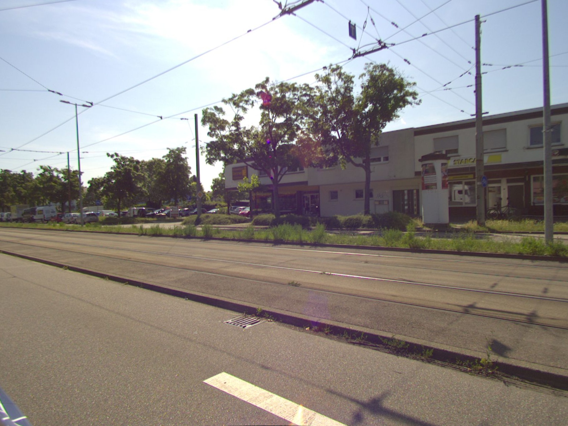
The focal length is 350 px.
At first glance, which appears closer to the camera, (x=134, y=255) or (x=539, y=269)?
(x=539, y=269)

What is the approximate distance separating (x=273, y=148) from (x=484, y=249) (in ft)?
66.4

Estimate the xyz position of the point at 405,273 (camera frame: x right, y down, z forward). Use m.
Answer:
(2.53, 1.23, 7.47)

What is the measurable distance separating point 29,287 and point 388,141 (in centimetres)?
2652

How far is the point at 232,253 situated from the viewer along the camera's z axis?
11752 millimetres

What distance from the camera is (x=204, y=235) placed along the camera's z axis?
1703cm

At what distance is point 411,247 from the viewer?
1071 cm

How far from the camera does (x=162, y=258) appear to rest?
438 inches

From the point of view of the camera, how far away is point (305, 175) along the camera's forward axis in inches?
1348

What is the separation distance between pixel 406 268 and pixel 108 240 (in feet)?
53.4

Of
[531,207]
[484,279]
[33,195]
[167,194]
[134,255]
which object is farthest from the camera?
[33,195]

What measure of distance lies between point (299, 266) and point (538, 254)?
571 centimetres

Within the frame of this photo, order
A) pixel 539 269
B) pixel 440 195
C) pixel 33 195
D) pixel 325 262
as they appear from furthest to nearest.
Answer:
pixel 33 195 > pixel 440 195 > pixel 325 262 > pixel 539 269

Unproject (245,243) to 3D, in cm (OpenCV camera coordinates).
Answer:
(-161, 123, 1462)

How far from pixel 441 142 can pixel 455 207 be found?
198 inches

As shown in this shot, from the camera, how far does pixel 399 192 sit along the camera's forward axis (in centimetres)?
3090

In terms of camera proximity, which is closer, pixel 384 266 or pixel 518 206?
pixel 384 266

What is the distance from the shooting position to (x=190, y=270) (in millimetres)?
8764

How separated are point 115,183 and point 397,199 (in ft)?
109

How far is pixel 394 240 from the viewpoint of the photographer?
1172 centimetres

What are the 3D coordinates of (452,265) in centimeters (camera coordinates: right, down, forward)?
(391, 119, 836)

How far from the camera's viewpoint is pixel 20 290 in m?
7.07

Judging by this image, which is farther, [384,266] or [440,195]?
[440,195]
